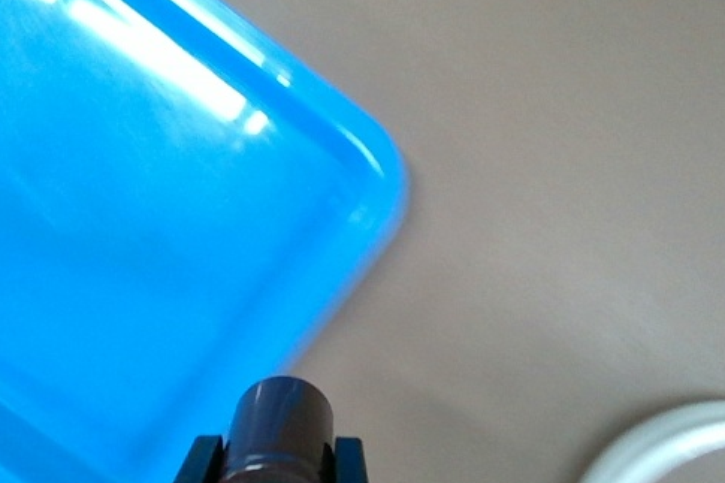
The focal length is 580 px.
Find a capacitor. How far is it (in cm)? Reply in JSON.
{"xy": [280, 431], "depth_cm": 14.1}
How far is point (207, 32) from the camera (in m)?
0.265
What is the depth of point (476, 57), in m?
0.282
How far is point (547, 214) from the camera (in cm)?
29.2
